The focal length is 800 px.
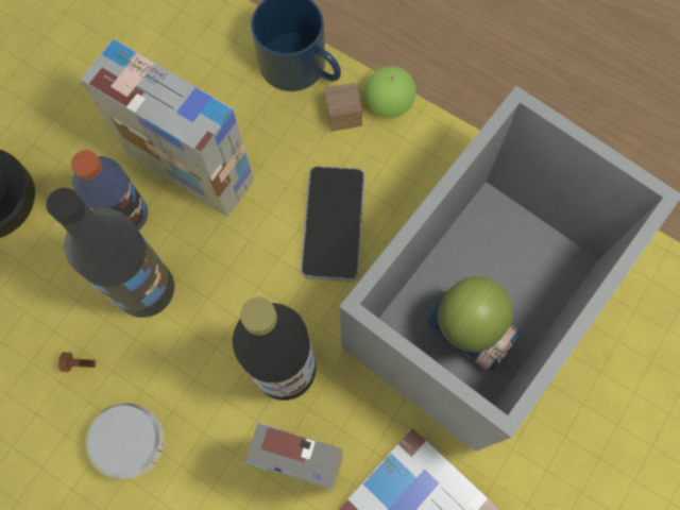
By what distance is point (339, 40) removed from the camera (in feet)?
6.58

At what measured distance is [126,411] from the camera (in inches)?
36.56

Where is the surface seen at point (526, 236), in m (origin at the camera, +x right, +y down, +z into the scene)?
(0.236, -0.024, 1.019)

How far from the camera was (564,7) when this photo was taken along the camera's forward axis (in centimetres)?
202.6

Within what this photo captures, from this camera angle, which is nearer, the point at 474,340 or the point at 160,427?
the point at 474,340

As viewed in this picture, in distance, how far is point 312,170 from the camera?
1043 millimetres

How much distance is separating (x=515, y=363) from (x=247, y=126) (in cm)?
46.3

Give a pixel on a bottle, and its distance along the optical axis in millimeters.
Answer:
(274,349), 752 millimeters

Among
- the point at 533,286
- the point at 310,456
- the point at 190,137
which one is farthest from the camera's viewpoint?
the point at 533,286

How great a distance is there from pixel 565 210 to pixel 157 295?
1.626 feet

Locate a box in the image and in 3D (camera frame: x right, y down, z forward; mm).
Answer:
(295,456), at (-42, 193, 772)

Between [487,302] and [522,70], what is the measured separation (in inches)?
49.94

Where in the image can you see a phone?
(333, 223)

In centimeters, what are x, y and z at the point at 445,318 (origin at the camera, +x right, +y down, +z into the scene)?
(11.4, 6.8, 86.5)

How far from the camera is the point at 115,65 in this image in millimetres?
873

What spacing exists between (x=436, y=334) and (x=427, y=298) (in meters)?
0.05

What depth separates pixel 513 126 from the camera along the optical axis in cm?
88.3

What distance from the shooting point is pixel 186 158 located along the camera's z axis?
0.90 metres

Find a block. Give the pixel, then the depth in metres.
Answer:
[343, 106], 1.031 metres

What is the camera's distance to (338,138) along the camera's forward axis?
3.494 ft
